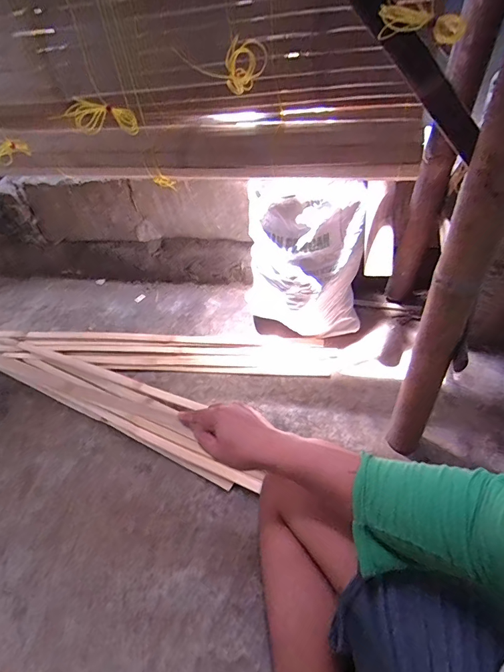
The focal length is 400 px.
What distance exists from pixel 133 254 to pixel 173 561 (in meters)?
0.825

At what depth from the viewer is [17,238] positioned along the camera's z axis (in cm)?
123.6

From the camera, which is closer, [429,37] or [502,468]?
[429,37]

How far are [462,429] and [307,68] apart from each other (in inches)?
27.76

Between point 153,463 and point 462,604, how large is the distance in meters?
0.587

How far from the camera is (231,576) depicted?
0.675 metres

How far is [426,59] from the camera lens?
38.6 cm

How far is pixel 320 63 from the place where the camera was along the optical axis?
0.496 m

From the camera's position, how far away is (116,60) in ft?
1.710

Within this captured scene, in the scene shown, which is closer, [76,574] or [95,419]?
[76,574]

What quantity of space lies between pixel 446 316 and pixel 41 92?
69.4cm

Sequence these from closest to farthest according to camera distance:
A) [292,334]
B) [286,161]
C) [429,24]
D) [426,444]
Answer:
[429,24] → [286,161] → [426,444] → [292,334]

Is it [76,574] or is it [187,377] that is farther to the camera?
[187,377]

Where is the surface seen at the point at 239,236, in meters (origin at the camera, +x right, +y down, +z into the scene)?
(-0.033, -0.267, 1.058)

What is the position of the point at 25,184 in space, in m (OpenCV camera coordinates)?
(-0.611, -0.409, 1.071)

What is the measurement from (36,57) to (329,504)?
2.441 feet

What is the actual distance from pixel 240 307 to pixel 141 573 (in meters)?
0.662

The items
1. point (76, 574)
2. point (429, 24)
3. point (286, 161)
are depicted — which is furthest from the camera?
point (76, 574)

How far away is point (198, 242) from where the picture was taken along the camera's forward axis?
1.101 metres

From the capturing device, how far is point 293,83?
1.775ft

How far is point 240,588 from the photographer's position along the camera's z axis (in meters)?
0.661

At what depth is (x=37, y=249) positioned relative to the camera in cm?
124.2

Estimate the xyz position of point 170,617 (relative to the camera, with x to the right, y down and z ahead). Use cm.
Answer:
(-13.3, 46.0, 64.8)
